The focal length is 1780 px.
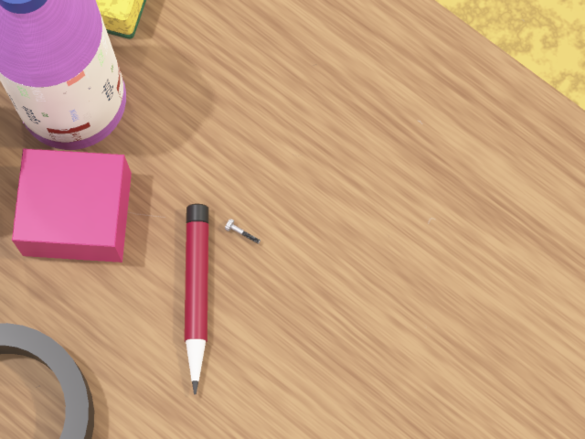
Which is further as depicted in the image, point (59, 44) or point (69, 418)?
point (69, 418)

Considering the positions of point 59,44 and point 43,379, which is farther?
point 43,379

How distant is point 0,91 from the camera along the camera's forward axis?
1.058 meters

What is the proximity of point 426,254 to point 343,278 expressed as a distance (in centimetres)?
5.0

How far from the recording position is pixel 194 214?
102.0 centimetres

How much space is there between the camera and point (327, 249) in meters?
1.026

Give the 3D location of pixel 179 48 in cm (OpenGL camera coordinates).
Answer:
(-6.7, 10.2, -106.2)

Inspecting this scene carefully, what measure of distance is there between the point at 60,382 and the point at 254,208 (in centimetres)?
15.1

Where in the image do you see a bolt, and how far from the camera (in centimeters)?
[240,231], 102.5 centimeters

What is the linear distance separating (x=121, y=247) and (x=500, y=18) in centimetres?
109.6

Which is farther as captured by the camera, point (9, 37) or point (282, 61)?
point (282, 61)

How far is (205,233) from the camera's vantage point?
3.343 ft

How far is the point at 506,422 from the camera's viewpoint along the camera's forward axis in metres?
0.995

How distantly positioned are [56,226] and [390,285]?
0.632 ft

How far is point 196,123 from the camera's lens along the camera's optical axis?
104.9 centimetres

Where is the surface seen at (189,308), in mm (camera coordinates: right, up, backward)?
(-58, -50, -1006)

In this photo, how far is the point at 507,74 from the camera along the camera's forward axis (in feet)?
3.449

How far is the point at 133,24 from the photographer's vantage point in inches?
41.50
